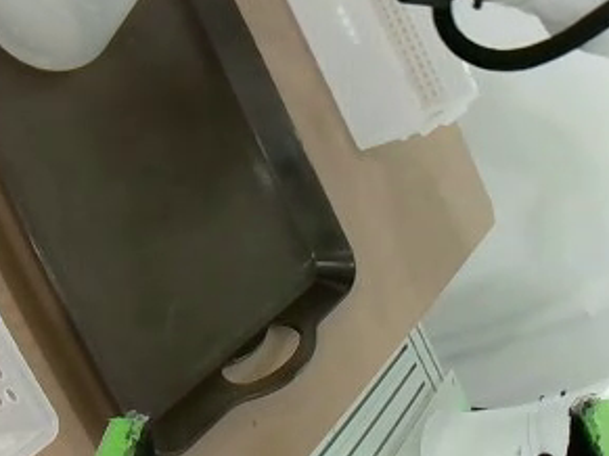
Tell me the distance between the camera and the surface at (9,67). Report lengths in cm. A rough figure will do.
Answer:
about 43 cm
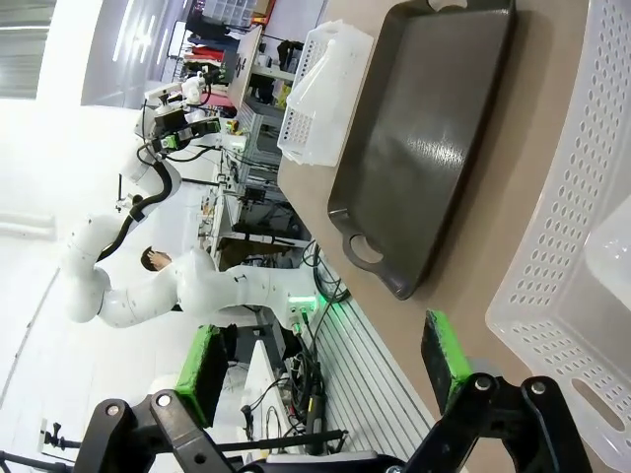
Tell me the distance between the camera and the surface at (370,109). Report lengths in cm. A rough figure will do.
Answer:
about 55 cm
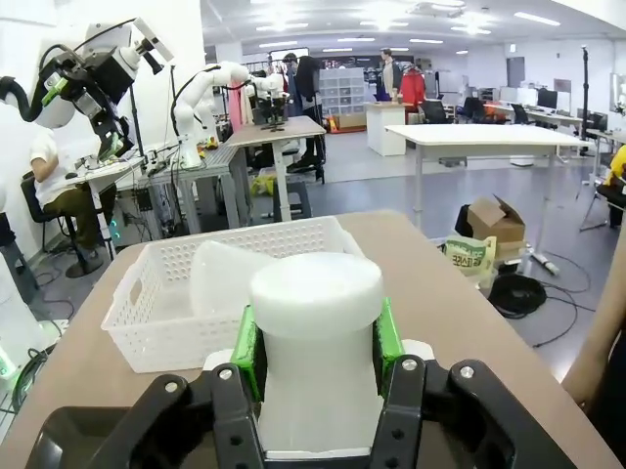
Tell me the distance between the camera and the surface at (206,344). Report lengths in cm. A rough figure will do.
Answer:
about 34 cm
